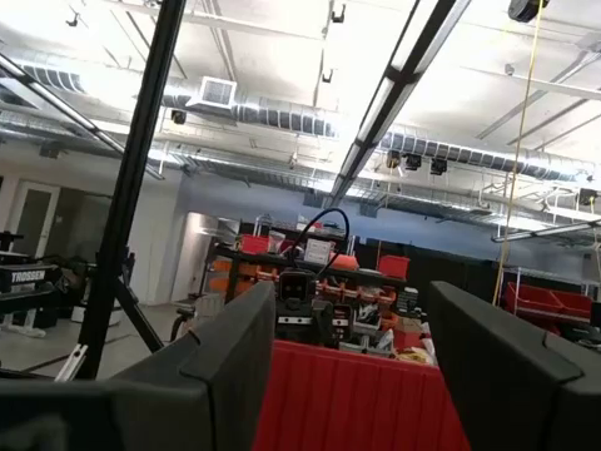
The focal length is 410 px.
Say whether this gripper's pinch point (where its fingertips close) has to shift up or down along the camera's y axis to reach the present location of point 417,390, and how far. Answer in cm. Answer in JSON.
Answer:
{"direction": "down", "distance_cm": 20.9}

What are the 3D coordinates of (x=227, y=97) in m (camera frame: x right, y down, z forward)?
(-0.714, -1.257, 4.017)

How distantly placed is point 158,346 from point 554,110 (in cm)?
413.7

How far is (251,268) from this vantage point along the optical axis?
270.0cm

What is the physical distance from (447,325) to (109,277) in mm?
764

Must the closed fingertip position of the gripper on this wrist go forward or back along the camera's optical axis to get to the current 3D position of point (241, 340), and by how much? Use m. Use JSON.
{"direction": "back", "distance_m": 0.037}

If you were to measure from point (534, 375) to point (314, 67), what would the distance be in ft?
13.03

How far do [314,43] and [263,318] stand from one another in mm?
3683

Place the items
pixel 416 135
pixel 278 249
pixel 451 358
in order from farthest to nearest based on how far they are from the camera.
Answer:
pixel 416 135 → pixel 278 249 → pixel 451 358

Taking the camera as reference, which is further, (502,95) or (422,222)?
(422,222)

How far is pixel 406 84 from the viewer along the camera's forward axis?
2.29m

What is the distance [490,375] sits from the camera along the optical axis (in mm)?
74

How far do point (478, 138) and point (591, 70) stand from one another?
1263 mm

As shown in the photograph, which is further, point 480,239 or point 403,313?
point 480,239

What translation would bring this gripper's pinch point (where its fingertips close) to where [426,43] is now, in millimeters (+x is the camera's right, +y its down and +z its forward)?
(556, -841, 1713)

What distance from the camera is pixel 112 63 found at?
4.04 metres

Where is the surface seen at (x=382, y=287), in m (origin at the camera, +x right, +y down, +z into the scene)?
(0.503, 0.380, 2.472)

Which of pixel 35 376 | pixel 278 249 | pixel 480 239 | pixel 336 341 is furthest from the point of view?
pixel 480 239

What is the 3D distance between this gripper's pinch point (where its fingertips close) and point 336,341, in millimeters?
550

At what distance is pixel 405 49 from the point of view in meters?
2.00

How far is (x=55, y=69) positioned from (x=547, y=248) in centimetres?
633.6

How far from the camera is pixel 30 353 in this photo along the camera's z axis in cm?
352.2

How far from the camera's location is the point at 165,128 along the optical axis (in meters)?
5.28

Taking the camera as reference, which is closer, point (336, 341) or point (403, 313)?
point (336, 341)

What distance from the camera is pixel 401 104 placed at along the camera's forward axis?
2.60 metres

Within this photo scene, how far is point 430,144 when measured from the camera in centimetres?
402.9

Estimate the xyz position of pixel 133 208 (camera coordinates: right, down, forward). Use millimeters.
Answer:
(-320, -32, 787)
